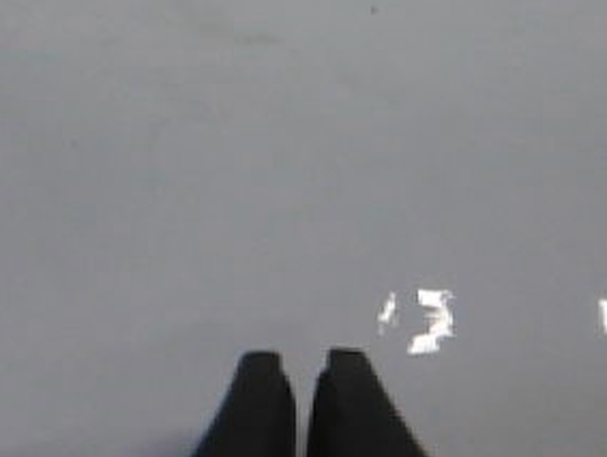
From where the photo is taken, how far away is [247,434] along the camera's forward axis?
0.094 meters

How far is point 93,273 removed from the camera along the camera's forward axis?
149 millimetres

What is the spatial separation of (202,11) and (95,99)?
0.065 feet

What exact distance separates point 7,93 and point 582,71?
0.267 ft

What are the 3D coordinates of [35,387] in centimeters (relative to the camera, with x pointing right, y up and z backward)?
(-3.7, -2.2, -15.0)

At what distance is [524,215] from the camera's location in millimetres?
147

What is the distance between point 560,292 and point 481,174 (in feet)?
0.063

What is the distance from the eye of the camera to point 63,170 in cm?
15.0

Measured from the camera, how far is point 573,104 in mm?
147

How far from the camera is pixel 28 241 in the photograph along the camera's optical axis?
0.150 meters

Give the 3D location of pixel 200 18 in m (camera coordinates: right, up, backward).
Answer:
(-0.015, 0.030, -0.149)

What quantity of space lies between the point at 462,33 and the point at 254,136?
1.29 inches

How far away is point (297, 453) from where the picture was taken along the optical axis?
110 millimetres

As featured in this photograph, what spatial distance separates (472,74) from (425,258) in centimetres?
2.7

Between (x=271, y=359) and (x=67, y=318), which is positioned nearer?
(x=271, y=359)

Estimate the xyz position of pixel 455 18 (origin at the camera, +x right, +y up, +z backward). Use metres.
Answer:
(0.022, 0.030, -0.147)

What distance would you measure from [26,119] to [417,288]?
6.0 centimetres

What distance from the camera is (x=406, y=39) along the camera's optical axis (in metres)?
0.148

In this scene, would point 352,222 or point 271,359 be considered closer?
point 271,359

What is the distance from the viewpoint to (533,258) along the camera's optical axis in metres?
0.147

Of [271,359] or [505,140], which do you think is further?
[505,140]
